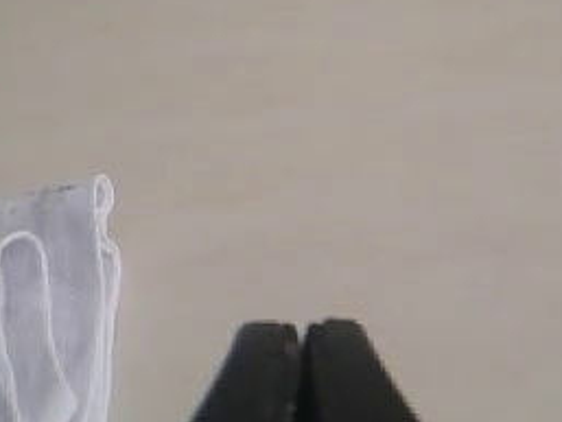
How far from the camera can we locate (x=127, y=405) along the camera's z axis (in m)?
0.335

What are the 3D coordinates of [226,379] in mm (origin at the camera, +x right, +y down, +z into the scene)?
(-5, 15, 102)

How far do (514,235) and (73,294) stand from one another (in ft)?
0.471

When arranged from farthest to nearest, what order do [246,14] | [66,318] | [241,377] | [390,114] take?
1. [246,14]
2. [390,114]
3. [66,318]
4. [241,377]

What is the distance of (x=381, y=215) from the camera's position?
363 millimetres

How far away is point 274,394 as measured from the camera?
0.326 feet

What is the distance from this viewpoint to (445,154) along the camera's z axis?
0.375 metres

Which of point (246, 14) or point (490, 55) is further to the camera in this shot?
point (246, 14)

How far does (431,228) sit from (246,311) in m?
0.066

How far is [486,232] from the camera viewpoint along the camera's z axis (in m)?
0.349

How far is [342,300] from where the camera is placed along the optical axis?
1.128ft

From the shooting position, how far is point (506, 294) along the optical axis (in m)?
0.333

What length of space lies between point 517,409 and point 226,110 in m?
0.167

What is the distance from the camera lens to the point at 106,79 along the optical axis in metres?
0.441

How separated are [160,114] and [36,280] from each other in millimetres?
94

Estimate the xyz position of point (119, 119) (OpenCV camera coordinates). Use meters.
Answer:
(-0.064, -0.036, 0.423)

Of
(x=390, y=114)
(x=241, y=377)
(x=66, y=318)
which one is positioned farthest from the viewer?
(x=390, y=114)

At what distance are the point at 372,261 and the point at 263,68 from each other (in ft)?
0.362

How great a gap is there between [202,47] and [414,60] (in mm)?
91

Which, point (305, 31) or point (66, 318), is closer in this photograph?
point (66, 318)

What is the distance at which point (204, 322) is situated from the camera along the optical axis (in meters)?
0.350

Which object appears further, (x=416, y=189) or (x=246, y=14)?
(x=246, y=14)

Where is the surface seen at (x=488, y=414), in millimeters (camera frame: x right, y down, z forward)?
(58, 56, 309)
